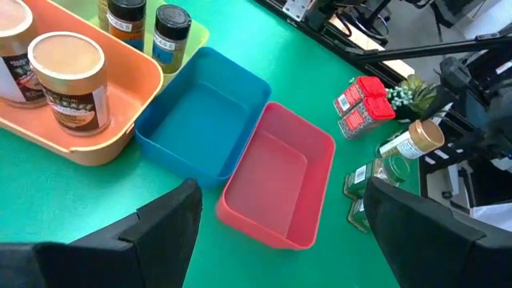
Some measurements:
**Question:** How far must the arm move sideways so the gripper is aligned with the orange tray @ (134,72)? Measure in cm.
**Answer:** Left 18 cm.

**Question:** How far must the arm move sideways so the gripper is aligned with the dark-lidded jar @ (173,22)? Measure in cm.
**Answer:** Left 12 cm.

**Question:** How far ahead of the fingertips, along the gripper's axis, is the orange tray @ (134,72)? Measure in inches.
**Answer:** 10 in.

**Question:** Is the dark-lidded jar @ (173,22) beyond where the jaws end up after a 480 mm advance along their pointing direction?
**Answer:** No.

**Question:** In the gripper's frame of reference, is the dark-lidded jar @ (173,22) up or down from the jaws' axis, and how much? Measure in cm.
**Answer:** Up 9 cm.

